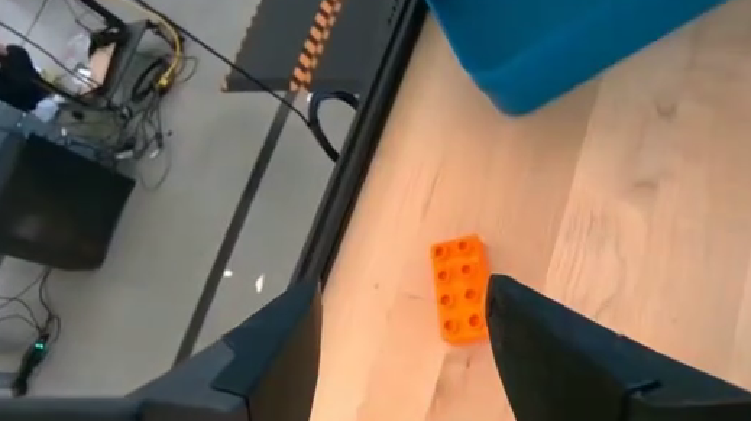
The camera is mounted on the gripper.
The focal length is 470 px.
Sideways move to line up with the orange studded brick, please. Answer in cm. 5.3cm right
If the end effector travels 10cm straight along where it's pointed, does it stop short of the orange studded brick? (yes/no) yes
